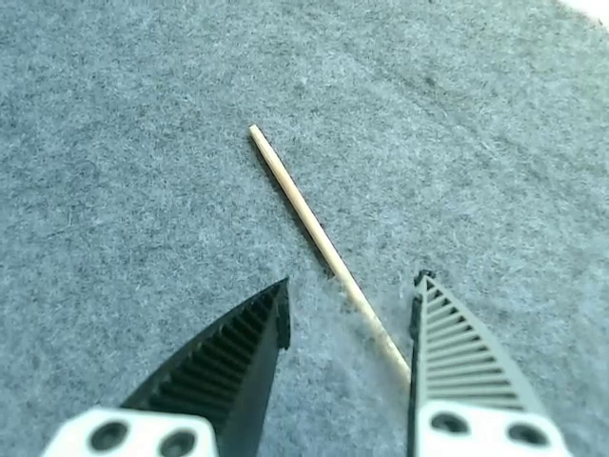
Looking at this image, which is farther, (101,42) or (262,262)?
(101,42)

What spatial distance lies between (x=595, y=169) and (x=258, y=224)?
15.1 cm

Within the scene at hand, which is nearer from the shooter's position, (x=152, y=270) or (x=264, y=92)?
(x=152, y=270)

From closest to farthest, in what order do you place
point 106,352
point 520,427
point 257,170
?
point 520,427 < point 106,352 < point 257,170

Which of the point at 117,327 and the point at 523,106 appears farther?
the point at 523,106

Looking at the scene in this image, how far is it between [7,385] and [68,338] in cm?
2.8

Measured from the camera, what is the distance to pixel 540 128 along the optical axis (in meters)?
0.199

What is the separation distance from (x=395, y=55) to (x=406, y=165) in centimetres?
5.9

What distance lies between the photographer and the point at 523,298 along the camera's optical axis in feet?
0.576

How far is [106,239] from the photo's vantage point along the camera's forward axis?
0.186 meters

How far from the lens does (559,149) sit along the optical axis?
195mm

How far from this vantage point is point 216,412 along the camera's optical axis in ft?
0.277

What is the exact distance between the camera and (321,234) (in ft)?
0.592

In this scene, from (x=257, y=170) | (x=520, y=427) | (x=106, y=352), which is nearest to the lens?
(x=520, y=427)

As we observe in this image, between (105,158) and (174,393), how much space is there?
143 mm

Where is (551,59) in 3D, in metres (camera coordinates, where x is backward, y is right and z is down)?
(-0.210, 0.120, -0.082)

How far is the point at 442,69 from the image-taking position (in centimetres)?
20.9

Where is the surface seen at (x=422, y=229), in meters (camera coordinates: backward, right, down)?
(-0.185, 0.051, 0.001)

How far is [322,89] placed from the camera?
0.678 ft

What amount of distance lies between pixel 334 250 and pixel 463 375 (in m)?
0.091

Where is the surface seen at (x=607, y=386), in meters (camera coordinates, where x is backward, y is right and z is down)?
(-0.165, 0.117, 0.061)

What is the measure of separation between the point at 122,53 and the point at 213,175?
3.22 inches

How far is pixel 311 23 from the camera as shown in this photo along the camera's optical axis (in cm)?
21.8
